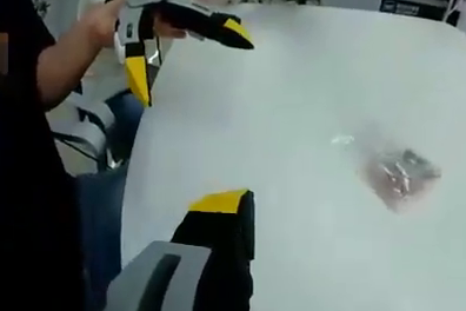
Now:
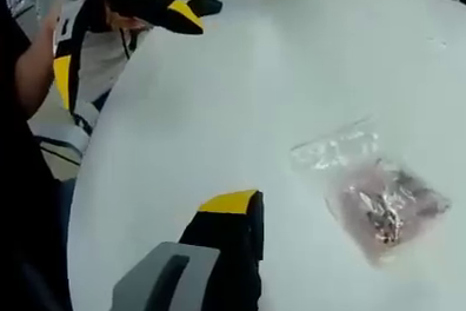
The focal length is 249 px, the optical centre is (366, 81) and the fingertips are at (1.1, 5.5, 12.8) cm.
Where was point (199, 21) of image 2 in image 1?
[251, 39]
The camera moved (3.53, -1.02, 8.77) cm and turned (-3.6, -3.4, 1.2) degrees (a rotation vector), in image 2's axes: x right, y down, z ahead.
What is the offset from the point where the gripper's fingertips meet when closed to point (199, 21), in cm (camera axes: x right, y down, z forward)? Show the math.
In image 1: (251, 39)
Lens distortion: too large to triangulate
Depth ≈ 21.6 cm
Right of the camera ≈ -17.8 cm
Down from the camera ≈ -6.4 cm
From the fingertips = (right, down, depth) − fingertips = (-17.8, -6.4, 21.6) − (1.1, 5.5, 12.8) = (-18.9, -11.9, 8.8) cm
Is that point where the fingertips would close? no
